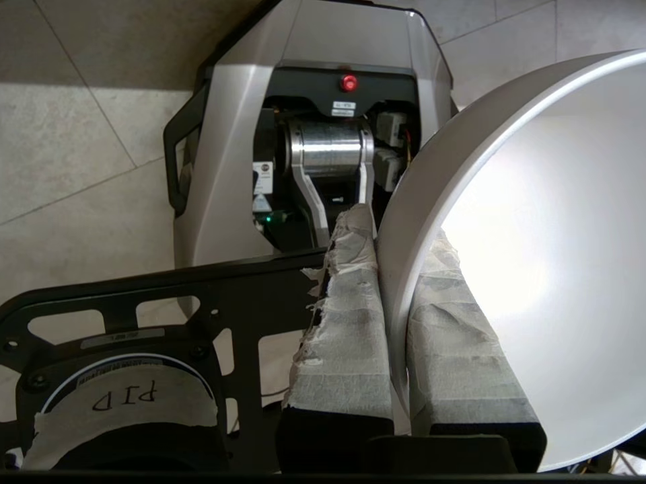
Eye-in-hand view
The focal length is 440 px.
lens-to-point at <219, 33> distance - 33in
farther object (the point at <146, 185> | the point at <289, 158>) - the point at <146, 185>
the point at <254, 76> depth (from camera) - 26in
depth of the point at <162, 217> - 38in
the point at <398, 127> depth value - 34in
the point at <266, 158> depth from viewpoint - 30in
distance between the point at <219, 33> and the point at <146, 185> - 13in
